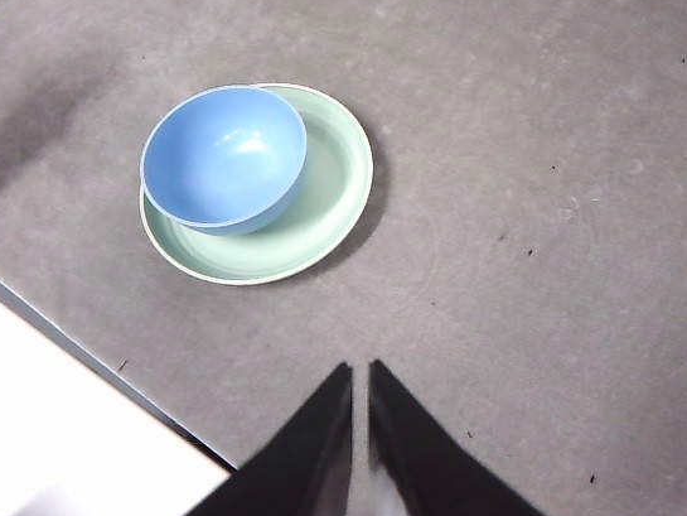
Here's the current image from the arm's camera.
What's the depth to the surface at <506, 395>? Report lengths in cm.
About 40.3 cm.
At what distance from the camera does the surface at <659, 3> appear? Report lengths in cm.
About 53.4 cm.
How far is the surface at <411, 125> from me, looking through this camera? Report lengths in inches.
About 20.1 in.
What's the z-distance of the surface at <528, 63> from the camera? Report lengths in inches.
About 20.6 in.
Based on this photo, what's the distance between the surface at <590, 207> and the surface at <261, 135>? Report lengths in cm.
About 28.3 cm.
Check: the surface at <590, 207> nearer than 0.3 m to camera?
Nope.
